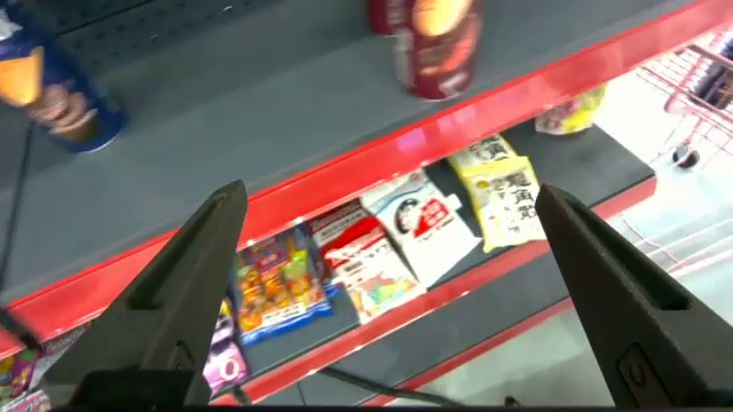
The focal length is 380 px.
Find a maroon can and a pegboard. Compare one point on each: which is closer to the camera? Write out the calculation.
Maroon can: pixel (439, 28), depth ≈ 27.2 cm
Pegboard: pixel (158, 23), depth ≈ 45.8 cm
Compare the depths: 27.2 < 45.8
Closer to the camera: maroon can
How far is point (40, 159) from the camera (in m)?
0.392
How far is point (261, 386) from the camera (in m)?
0.645
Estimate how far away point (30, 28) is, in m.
0.300
